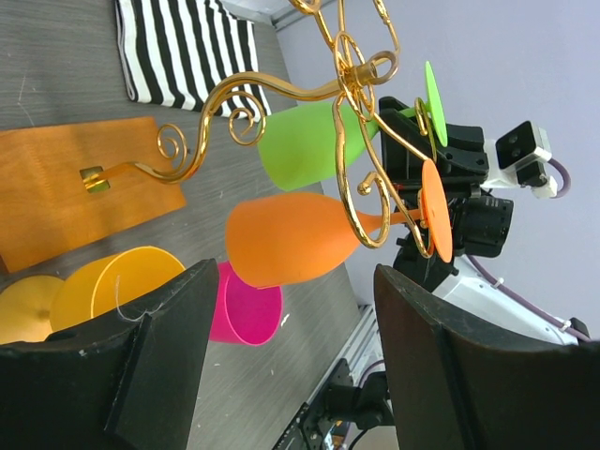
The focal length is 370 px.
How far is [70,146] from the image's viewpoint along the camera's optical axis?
370mm

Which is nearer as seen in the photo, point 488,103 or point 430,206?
point 430,206

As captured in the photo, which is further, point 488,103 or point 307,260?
point 488,103

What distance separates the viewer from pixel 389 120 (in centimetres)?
32.4

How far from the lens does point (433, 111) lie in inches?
12.14

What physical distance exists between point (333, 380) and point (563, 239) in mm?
535

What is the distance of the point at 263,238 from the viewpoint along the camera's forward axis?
29.3 centimetres

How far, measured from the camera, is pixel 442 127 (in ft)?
1.090

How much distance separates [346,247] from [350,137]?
0.110m

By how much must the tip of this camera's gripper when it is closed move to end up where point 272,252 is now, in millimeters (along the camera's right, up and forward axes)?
(-20, -4, 141)

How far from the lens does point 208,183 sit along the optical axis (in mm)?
549

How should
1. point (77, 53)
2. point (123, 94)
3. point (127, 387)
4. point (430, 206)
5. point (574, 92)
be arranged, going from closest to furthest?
1. point (127, 387)
2. point (430, 206)
3. point (77, 53)
4. point (123, 94)
5. point (574, 92)

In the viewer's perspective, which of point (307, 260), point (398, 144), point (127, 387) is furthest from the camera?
point (398, 144)

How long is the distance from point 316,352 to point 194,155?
51.8cm

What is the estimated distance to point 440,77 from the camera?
0.725 m

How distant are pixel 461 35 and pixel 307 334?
25.12 inches

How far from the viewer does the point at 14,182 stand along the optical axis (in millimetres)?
324

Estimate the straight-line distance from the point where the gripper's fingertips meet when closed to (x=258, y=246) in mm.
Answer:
148

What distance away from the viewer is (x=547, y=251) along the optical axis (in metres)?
0.739

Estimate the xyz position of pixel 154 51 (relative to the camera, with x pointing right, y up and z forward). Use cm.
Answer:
(-19.9, 23.9, 49.4)

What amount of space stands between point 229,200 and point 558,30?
2.062 ft

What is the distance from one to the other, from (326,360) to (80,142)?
582 millimetres

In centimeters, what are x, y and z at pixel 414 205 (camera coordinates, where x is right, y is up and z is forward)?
(12.9, 2.3, 41.3)

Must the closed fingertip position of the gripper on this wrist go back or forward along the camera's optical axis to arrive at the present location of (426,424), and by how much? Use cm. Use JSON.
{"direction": "back", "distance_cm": 6.3}

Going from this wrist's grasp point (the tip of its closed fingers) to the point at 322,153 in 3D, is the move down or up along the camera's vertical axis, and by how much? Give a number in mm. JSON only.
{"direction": "up", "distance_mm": 86}

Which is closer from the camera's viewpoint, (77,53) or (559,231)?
(77,53)

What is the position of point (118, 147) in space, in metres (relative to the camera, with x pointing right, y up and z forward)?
(-0.207, 0.090, 0.415)
